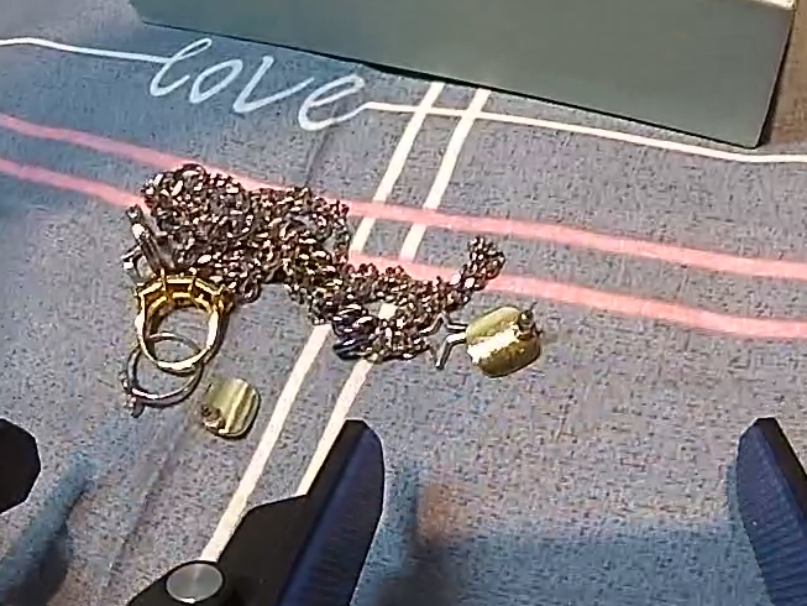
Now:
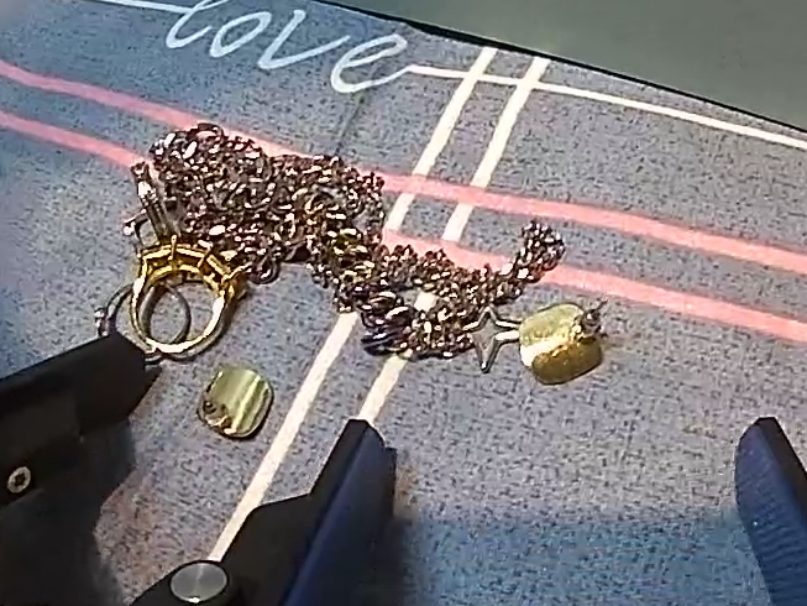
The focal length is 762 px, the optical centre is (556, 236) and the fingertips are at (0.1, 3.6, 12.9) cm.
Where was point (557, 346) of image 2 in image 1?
[500, 343]
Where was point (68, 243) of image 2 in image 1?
[73, 275]
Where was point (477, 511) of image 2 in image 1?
[435, 488]
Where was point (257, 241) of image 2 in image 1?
[240, 266]
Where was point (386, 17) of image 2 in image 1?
[345, 60]
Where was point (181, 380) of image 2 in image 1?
[179, 390]
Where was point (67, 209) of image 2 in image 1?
[70, 246]
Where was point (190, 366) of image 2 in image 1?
[188, 379]
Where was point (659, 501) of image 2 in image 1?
[591, 472]
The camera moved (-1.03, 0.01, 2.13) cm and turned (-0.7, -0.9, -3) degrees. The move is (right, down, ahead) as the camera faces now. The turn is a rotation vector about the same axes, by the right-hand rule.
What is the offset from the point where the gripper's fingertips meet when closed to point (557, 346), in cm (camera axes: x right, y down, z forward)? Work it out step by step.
Match in image 1: (500, 343)
Lens distortion: small
Without the rotation = (500, 343) rotated by (0.7, 0.9, 3) degrees = (507, 331)
Shift in x = 507 - 557 = -50 px
Pixels from centre = 507 - 556 = -49 px
Depth = (focal length · move right - pixels from centre · move ahead) / shift = (762 · (-1.03) - (-49) · 2.13) / (-50) = (-784.86 - (-104.37)) / (-50) = -680.49 / (-50) = 13.6 cm
Right of the camera = (x - centre x) · depth / focal length = (557 - 556) · 13.6 / 762 = 0.0 cm
Down from the camera = (y - centre y) · depth / focal length = (346 - 236) · 13.6 / 762 = 2.0 cm
Offset = (right, down, depth) - fingertips = (0.0, 2.0, 13.6) - (0.1, 3.6, 12.9) = (-0.1, -1.6, 0.7) cm
Is that point where the fingertips would close? maybe
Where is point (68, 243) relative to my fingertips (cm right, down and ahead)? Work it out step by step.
Match in image 1: (73, 275)
Lens distortion: too large to triangulate
Estimated depth ≈ 14.8 cm
Right of the camera ≈ -11.1 cm
Down from the camera ≈ 0.2 cm
Offset = (right, down, depth) - fingertips = (-11.1, 0.2, 14.8) - (0.1, 3.6, 12.9) = (-11.2, -3.4, 1.9) cm
Is that point where the fingertips would close? no
